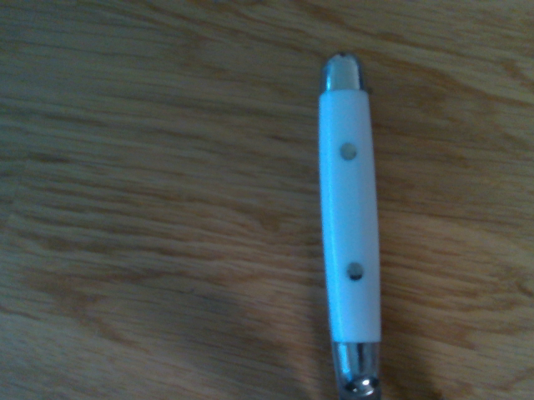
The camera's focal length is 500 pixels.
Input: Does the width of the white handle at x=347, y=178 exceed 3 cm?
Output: no
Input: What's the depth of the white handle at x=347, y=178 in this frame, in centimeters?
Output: 14.0 cm
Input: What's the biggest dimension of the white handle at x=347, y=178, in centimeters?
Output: 7.0 cm
